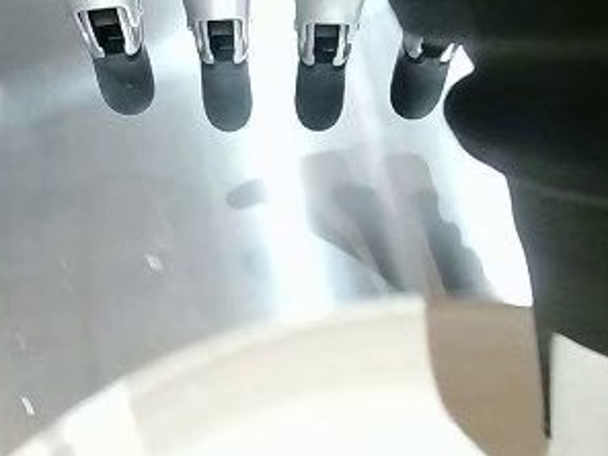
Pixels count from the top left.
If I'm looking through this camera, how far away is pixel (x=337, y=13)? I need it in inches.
7.3 in from the camera.

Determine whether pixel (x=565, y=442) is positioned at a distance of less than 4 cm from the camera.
No.

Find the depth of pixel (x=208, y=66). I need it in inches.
The camera is 7.8 in from pixel (x=208, y=66).

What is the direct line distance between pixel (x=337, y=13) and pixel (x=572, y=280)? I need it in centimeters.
13.9 cm

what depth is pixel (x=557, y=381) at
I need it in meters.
Close to 0.071 m.

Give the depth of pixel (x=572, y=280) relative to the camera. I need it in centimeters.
Close to 6.3 cm.

